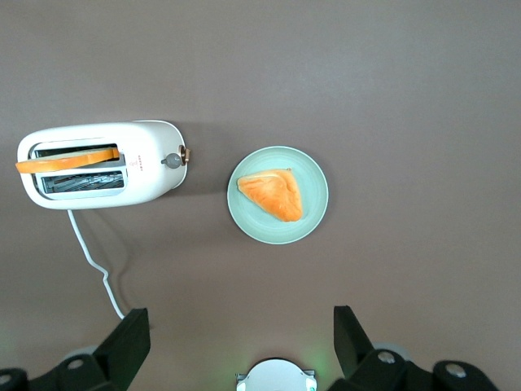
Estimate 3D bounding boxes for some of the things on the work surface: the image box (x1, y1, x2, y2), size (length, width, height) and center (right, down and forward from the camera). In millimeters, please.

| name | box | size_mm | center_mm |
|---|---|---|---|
| mint green plate | [227, 146, 329, 244] | [194, 192, 19] | [34, 1, 630] |

